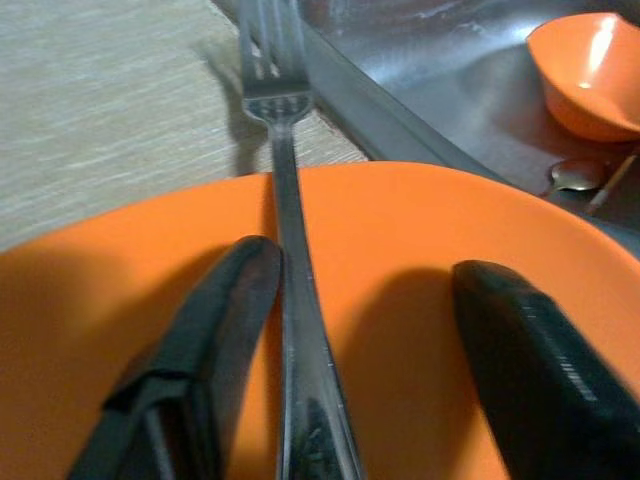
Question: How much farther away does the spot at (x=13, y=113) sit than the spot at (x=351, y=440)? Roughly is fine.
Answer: 9 centimeters.

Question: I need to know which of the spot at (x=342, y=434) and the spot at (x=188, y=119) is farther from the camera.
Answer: The spot at (x=188, y=119).

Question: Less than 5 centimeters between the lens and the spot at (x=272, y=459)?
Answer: No.

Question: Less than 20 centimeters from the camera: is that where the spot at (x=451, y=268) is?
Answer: Yes.

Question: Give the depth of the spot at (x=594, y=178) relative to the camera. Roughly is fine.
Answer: 36 centimeters.

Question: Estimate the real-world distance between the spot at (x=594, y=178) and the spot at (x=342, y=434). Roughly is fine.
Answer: 38 centimeters.

